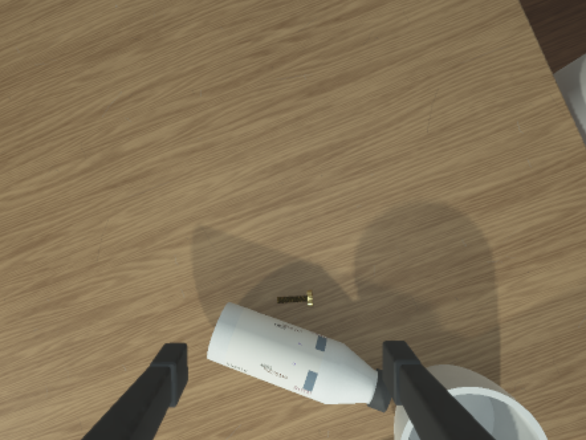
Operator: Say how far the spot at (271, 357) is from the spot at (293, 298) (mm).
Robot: 56 millimetres
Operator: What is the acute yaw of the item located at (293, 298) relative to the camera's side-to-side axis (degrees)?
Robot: 5°
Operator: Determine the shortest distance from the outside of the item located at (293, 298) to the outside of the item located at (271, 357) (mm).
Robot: 13 millimetres
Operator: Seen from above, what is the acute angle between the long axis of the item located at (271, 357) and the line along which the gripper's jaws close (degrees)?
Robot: 19°
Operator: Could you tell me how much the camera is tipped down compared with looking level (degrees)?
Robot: 85°
